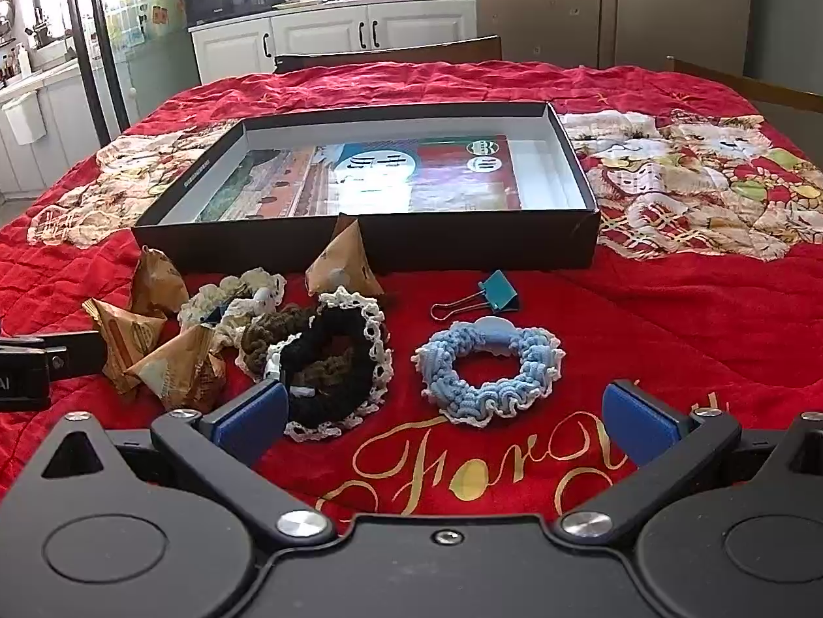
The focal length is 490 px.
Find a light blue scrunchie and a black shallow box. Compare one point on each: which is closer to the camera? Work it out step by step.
Light blue scrunchie: pixel (462, 402), depth ≈ 20.9 cm
Black shallow box: pixel (556, 234), depth ≈ 28.5 cm
Comparison: 20.9 < 28.5
Closer: light blue scrunchie
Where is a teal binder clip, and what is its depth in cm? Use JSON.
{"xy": [498, 296], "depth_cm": 27.4}
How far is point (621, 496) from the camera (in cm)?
6.1
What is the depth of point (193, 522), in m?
0.050
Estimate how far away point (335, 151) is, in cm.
45.3
